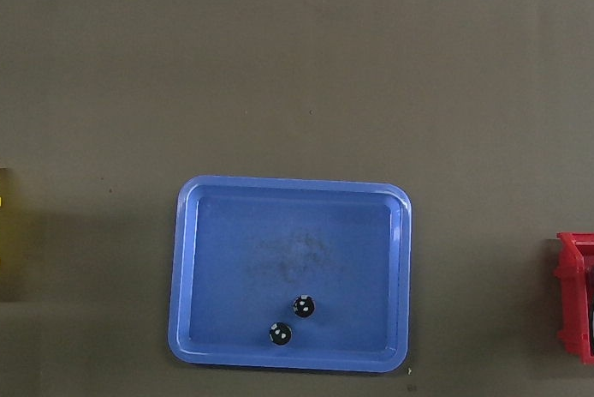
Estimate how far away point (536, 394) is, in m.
0.83
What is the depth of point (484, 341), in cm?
84.2
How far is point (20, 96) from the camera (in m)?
0.88
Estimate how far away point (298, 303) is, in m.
0.81
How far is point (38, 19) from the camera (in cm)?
89.2
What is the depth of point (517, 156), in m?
0.88
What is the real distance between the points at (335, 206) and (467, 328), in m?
0.26
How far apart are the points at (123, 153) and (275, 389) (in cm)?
41.4
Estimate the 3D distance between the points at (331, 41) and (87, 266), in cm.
49.3
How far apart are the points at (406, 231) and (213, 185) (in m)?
0.28
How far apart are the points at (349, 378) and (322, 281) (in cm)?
14.2
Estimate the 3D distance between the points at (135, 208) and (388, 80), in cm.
42.3
